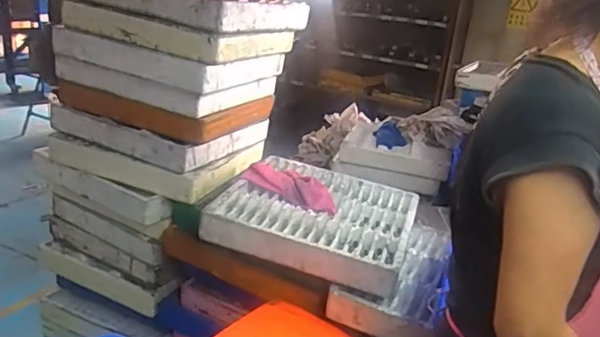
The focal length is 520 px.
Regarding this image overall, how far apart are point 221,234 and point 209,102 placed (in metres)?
0.410

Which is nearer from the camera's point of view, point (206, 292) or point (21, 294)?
point (206, 292)

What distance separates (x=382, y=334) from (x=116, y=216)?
988 mm

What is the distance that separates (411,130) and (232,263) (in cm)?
155.5

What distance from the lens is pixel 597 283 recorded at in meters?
0.704

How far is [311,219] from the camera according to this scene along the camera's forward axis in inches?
58.36

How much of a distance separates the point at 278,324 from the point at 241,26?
2.718ft

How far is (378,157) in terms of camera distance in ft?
8.210

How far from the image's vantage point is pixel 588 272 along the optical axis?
2.316 ft

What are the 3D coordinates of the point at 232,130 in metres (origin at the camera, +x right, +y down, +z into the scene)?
(-0.224, -0.125, 1.739)

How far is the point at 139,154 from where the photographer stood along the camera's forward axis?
1600 millimetres

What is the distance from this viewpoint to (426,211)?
76.91 inches

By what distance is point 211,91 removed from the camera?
150.4 centimetres

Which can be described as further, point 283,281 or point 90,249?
point 90,249

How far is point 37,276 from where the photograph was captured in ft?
7.284

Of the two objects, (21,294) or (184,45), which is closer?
(184,45)

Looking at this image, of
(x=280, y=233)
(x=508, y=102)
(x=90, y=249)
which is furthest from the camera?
(x=90, y=249)

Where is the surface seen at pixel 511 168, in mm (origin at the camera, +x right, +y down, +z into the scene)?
(269, 1, 663)

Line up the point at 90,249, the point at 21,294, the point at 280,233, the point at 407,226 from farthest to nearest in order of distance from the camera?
the point at 21,294 > the point at 90,249 > the point at 407,226 > the point at 280,233

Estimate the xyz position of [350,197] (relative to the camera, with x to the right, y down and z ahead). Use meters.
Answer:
(0.162, 0.093, 1.663)

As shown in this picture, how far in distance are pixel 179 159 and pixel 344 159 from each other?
115.2 centimetres

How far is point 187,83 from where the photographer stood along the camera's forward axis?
4.771 feet

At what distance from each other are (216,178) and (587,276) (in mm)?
1200
